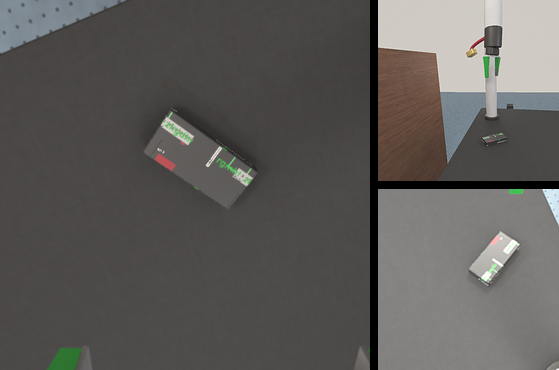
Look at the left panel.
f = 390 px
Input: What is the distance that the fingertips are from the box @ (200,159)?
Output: Close to 272 mm.
